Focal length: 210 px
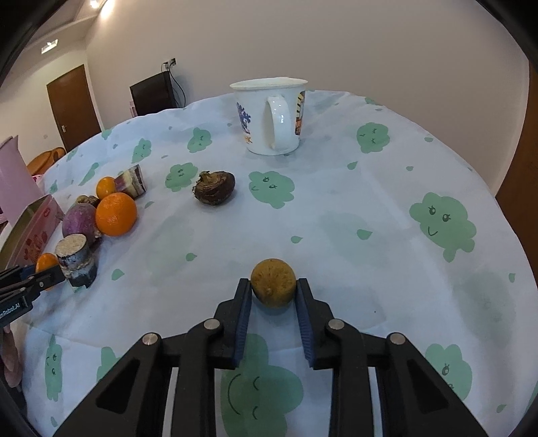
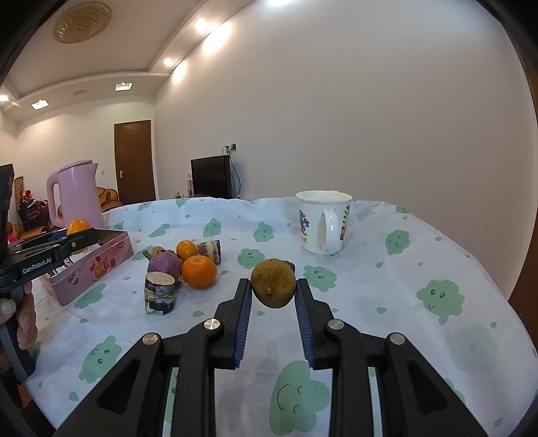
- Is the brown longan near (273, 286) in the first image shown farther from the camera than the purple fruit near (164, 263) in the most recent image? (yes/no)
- No
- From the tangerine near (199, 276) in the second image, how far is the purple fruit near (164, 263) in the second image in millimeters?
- About 49 millimeters
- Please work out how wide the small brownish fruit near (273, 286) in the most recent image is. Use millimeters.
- About 26 millimeters
